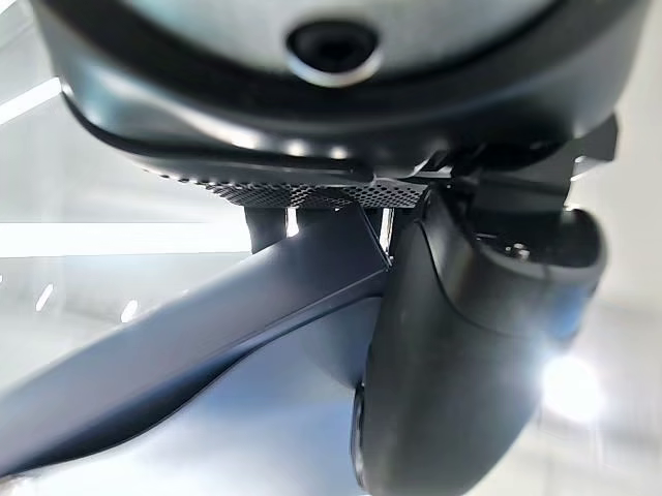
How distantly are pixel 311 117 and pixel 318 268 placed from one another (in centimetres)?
5.1

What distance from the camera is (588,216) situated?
0.06 metres

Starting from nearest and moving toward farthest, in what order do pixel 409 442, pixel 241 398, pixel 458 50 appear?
pixel 458 50
pixel 409 442
pixel 241 398

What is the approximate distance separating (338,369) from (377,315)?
0.082ft

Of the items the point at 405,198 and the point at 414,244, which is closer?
the point at 414,244

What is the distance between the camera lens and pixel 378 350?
8.3cm

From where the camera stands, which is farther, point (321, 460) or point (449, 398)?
point (321, 460)

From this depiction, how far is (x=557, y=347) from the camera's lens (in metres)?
0.06

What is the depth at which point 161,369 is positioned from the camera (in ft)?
0.34

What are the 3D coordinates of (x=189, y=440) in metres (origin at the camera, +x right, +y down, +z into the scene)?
(-0.053, 0.061, 0.107)

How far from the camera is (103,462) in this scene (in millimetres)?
106

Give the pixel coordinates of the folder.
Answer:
(185, 357)

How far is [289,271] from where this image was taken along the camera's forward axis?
0.10m

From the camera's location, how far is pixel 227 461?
109 mm

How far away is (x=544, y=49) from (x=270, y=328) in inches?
3.50

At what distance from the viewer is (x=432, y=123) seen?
0.185 feet

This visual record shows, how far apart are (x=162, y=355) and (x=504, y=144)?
0.373 ft

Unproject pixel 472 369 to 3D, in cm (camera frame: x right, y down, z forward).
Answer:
(2.6, 2.2, 6.4)
